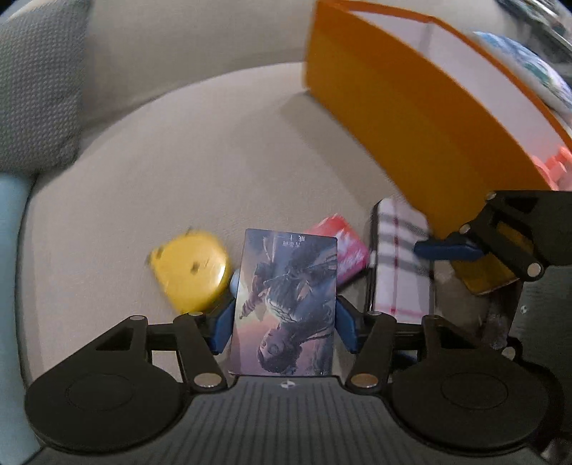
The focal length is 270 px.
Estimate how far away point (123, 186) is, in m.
0.225
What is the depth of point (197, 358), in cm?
6.9
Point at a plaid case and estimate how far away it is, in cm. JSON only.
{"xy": [402, 264], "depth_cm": 16.4}
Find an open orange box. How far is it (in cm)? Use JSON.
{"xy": [410, 111], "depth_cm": 16.7}
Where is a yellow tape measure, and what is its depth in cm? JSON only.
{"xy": [191, 269], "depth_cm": 16.7}
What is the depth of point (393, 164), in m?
0.214
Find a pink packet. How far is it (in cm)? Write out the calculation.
Location: (345, 246)
Edge pixels: (323, 219), (357, 273)
Apparent size = sqrt((357 - 323)^2 + (273 - 219)^2) = 64 px
Actual size ≈ 4.5 cm
Depth = focal length * actual size / apparent size = 270 * 4.5 / 64 = 19.0 cm
